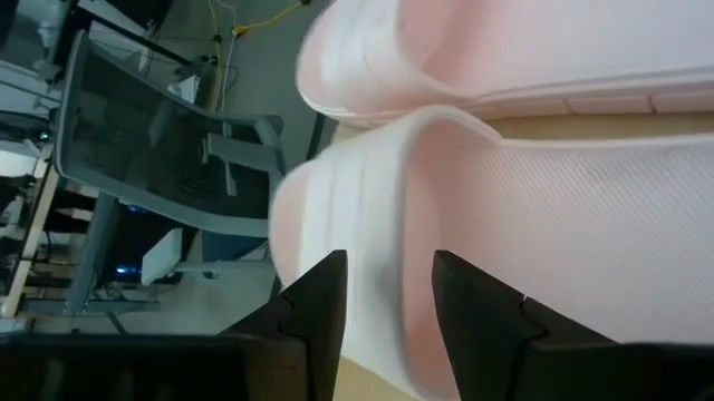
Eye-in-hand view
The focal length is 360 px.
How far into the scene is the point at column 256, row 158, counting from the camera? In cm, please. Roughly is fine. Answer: 119 centimetres
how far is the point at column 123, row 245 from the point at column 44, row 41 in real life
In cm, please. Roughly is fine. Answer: 136 centimetres
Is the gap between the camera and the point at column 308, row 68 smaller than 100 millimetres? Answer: no
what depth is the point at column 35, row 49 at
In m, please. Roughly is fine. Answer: 2.25 metres
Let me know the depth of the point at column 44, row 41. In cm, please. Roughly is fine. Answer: 223 centimetres
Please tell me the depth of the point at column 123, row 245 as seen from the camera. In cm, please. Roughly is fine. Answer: 224 centimetres
